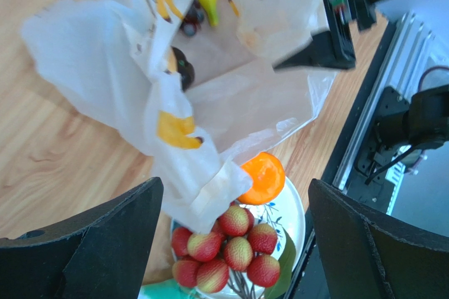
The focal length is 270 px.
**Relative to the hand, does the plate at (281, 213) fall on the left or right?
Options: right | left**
right

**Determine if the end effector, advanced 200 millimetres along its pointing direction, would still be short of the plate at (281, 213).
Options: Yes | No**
No

